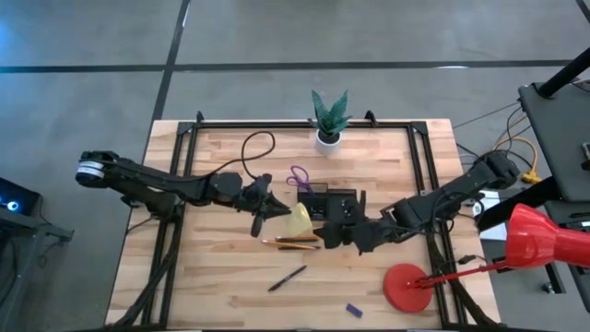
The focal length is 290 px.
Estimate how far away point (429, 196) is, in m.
0.65
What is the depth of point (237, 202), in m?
0.77
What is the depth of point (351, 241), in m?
0.72
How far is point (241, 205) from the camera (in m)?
0.78
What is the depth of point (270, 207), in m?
0.78
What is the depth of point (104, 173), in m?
0.71
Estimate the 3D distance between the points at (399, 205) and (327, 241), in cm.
18.0
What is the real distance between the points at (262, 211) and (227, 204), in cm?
9.5
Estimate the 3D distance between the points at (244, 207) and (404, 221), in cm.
39.8
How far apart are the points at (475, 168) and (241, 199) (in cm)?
55.4
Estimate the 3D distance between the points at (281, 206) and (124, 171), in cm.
39.2
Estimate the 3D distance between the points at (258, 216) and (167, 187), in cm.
23.5
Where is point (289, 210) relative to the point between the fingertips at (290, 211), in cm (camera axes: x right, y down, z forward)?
-0.5, -0.4, -0.8
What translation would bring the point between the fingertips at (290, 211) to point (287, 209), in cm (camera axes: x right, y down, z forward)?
-1.0, -0.6, -0.9
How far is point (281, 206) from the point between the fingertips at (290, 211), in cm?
3.2
